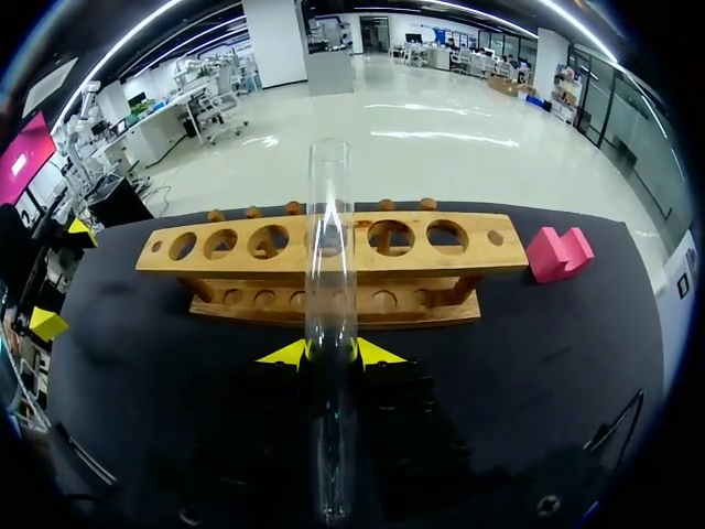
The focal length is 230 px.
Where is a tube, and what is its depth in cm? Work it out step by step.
Pixel: (332, 281)
Edge pixels: (305, 332), (356, 332)
Span in pixels = 356 - 305 = 51 px
Physical span: about 2.2 cm
Distance from the camera = focal length * physical span / span in pixels = 230 * 2.2 / 51 = 9.9 cm
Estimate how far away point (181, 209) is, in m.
1.61
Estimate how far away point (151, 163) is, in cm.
246.6
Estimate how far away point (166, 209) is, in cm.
165.2
